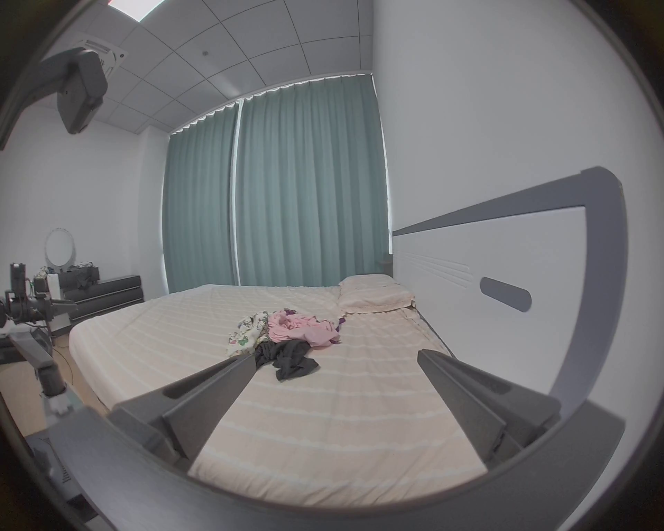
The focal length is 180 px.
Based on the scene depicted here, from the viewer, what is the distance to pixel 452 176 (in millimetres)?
453

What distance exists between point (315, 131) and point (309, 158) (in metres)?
0.346

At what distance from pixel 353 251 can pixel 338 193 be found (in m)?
0.625

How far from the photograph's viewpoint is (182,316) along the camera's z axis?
0.870 m

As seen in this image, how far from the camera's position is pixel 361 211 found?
5.914ft

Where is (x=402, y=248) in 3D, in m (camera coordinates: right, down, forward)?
(0.476, -0.117, 1.155)

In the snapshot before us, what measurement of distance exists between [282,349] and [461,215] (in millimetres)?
688

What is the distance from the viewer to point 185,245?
2186mm

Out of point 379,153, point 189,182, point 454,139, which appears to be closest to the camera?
point 454,139

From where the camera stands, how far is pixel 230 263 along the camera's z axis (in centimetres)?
209.0

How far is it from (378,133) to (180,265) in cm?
324.5

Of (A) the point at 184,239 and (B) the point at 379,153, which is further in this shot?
(A) the point at 184,239

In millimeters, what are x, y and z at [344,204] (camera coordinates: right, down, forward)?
(133, -639, 1814)

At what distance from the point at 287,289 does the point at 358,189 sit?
1.226 metres

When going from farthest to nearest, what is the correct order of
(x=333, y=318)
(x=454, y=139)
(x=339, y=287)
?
(x=339, y=287), (x=333, y=318), (x=454, y=139)

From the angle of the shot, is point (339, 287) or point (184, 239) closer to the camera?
point (339, 287)

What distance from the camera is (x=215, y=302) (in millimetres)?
1166

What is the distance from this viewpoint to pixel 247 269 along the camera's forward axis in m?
2.067

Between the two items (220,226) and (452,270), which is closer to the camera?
(452,270)

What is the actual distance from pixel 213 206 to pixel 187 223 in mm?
569

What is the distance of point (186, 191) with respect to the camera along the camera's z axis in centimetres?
206.7

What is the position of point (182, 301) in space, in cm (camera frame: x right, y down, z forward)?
(-118.4, 28.2, 116.0)

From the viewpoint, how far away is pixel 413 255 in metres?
0.909
